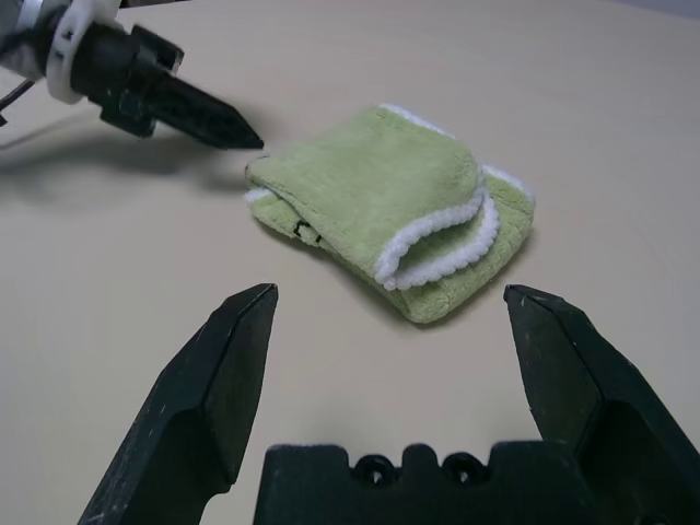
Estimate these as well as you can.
Where in the image do you see the towel, and how far from the camera (in centimetres)? Don't guess: give "None" if it isn't shown.
x=394, y=209, 22.8 centimetres
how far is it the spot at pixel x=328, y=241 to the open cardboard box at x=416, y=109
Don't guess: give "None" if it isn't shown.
None
Let me know the depth of the spot at pixel x=587, y=432.
Roughly 7.9 centimetres
